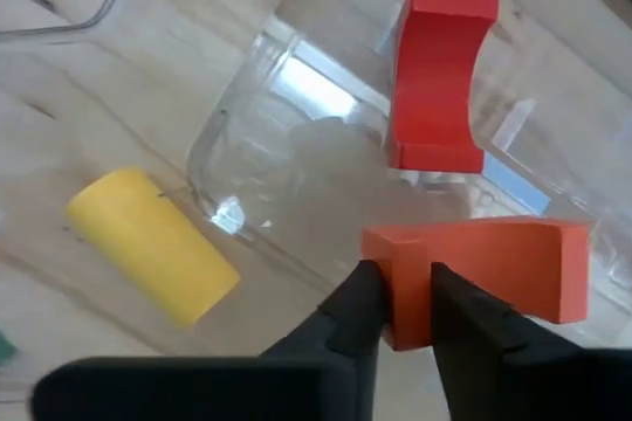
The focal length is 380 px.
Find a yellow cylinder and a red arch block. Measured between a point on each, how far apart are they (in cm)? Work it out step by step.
Yellow cylinder: at (125, 218), depth ≈ 13.3 cm
Red arch block: at (519, 255), depth ≈ 12.1 cm
Gap in the image plane ≈ 13.5 cm
Depth gap = 13.3 − 12.1 = 1.2 cm
Distance = √(gap in the image plane² + depth gap²) = √(13.5² + 1.2²) = 13.6 cm
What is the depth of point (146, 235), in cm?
13.5
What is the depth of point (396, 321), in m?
0.09
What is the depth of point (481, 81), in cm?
15.9
